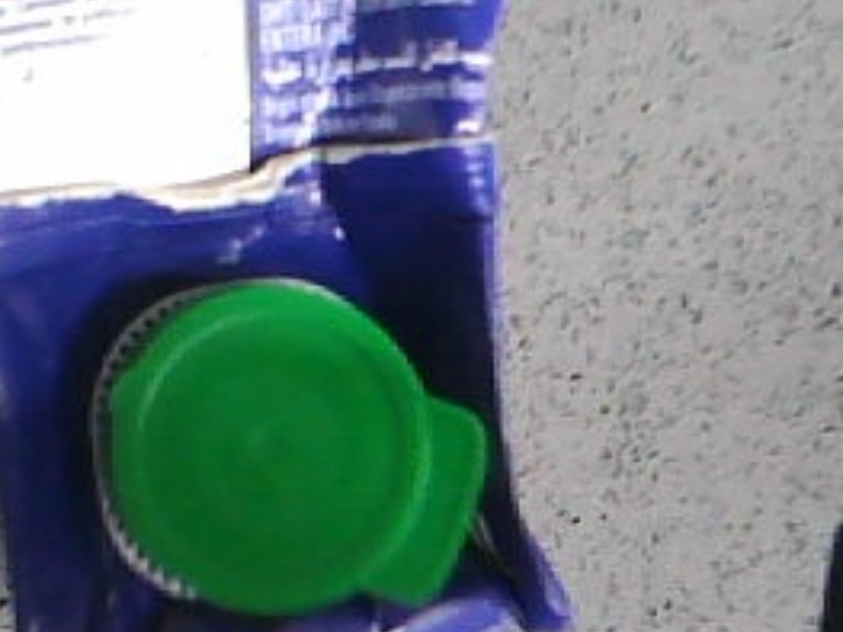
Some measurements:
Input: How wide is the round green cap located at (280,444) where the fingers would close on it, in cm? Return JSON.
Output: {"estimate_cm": 4.0}
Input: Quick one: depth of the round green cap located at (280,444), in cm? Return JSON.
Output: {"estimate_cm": 15.6}
